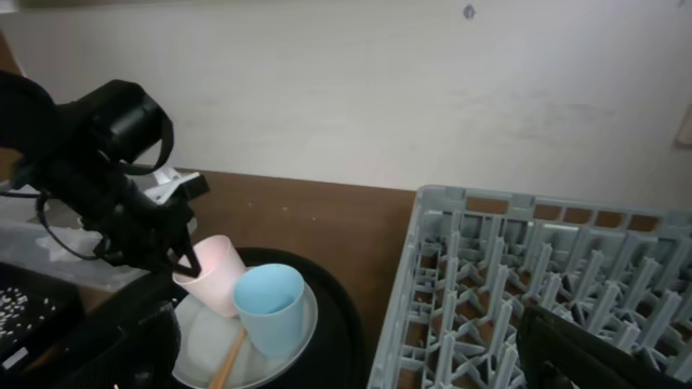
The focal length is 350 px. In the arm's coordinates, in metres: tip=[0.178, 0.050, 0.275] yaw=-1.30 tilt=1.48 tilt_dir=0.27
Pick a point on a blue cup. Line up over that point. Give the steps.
Blue cup: pixel (267, 293)
Where the gripper would land: below the picture
Error right in the picture ~ -0.102 m
Error up in the picture ~ 0.241 m
Picture right, in the arm's axes = (cos(yaw), sin(yaw)) = (cos(-1.30), sin(-1.30)) = (0.267, -0.964)
Picture up, in the arm's axes = (-sin(yaw), cos(yaw)) = (0.964, 0.267)
Move = error right * picture right + error up * picture up = -0.102 * (0.267, -0.964) + 0.241 * (0.964, 0.267) = (0.205, 0.163) m
Goal = tip + move = (0.178, 0.050) + (0.205, 0.163) = (0.383, 0.213) m
Distance to move = sqrt(0.205**2 + 0.163**2) = 0.262 m
Lined up to begin with (within 0.02 m)? 0.262 >= 0.02, so no
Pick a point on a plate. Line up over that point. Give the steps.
Plate: pixel (208, 330)
Where the gripper would land: below the picture
Error right in the picture ~ -0.184 m
Error up in the picture ~ 0.234 m
Picture right, in the arm's axes = (cos(yaw), sin(yaw)) = (cos(-1.30), sin(-1.30)) = (0.267, -0.964)
Picture up, in the arm's axes = (-sin(yaw), cos(yaw)) = (0.964, 0.267)
Move = error right * picture right + error up * picture up = -0.184 * (0.267, -0.964) + 0.234 * (0.964, 0.267) = (0.176, 0.240) m
Goal = tip + move = (0.178, 0.050) + (0.176, 0.240) = (0.354, 0.290) m
Distance to move = sqrt(0.176**2 + 0.240**2) = 0.298 m
Lined up to begin with (within 0.02 m)? 0.298 >= 0.02, so no
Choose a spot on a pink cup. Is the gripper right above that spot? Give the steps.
Pink cup: pixel (212, 285)
Where the gripper would land: below the picture
Error right in the picture ~ -0.163 m
Error up in the picture ~ 0.236 m
Picture right, in the arm's axes = (cos(yaw), sin(yaw)) = (cos(-1.30), sin(-1.30)) = (0.267, -0.964)
Picture up, in the arm's axes = (-sin(yaw), cos(yaw)) = (0.964, 0.267)
Move = error right * picture right + error up * picture up = -0.163 * (0.267, -0.964) + 0.236 * (0.964, 0.267) = (0.184, 0.220) m
Goal = tip + move = (0.178, 0.050) + (0.184, 0.220) = (0.362, 0.270) m
Distance to move = sqrt(0.184**2 + 0.220**2) = 0.287 m
Lined up (within 0.02 m)? 0.287 >= 0.02, so no
